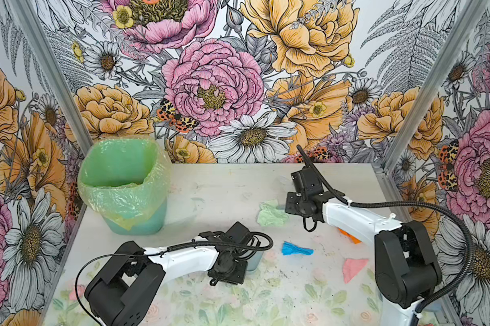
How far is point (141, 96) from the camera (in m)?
1.027
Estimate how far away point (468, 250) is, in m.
0.496
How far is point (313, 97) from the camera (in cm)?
104.2
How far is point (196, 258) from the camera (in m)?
0.600
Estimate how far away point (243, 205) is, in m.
1.115
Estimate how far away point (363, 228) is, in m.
0.599
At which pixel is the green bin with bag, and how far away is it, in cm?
(121, 179), 106.0 cm
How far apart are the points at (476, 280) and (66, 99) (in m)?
1.345
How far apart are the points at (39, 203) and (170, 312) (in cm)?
49.7
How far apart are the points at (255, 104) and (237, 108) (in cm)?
6.2
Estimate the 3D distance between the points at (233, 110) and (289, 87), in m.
0.207
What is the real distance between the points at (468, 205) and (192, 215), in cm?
83.8
